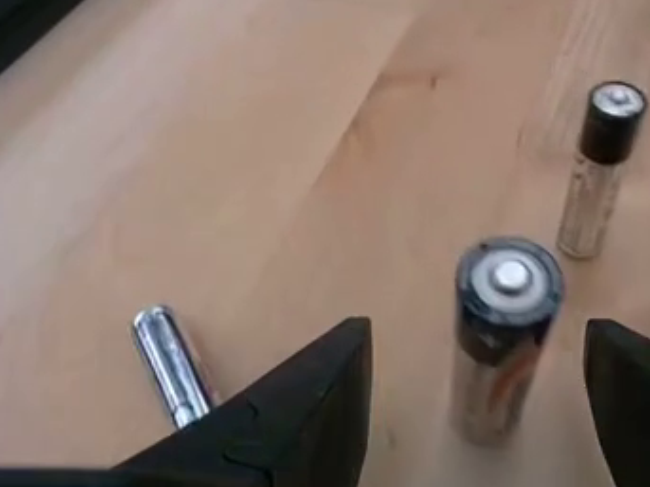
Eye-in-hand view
Q: I want to know how far the silvery battery at (173, 366) is from the camera. Report lengths in m. No need to be exact. Just the number.
A: 0.13
Q: I want to know how far the point at (425, 453) is from the camera. Report lengths in m. No need to be exact. Just the number.
A: 0.11
Q: I want to know how far the point at (470, 177) is from the camera. Report lengths in m. No need to be exact. Just the number.
A: 0.15
